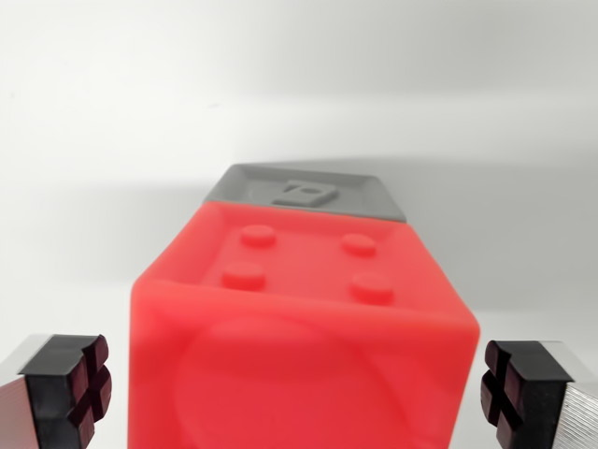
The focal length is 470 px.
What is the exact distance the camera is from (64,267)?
0.605ft

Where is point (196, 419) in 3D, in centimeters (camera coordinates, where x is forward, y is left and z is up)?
(7.8, 1.8, -3.2)

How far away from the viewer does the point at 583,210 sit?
0.176 meters

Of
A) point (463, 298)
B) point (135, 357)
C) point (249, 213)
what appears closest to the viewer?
point (135, 357)

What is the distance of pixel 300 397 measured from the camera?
0.251ft

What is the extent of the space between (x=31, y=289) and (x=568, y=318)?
0.695ft

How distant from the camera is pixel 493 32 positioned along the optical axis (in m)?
0.159

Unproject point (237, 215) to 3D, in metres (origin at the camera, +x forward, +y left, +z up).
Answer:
(0.115, 0.017, 0.003)

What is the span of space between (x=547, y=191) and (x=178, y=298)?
150 millimetres

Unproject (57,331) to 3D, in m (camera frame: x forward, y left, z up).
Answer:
(0.192, 0.100, -0.043)

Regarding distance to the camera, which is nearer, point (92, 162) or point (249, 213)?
point (249, 213)

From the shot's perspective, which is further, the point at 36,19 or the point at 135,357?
the point at 36,19

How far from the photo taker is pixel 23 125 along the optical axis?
0.169 meters

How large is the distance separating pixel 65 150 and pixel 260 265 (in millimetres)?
118

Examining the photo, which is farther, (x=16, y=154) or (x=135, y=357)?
(x=16, y=154)

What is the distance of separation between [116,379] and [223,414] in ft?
0.465

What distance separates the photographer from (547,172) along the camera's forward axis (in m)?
0.172

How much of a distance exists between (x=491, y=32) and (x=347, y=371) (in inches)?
5.24

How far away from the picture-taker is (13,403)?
9.1cm

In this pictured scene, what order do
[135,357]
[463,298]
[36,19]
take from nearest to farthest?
[135,357], [36,19], [463,298]

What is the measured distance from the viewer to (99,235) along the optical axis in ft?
0.592

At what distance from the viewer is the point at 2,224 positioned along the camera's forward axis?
0.180m
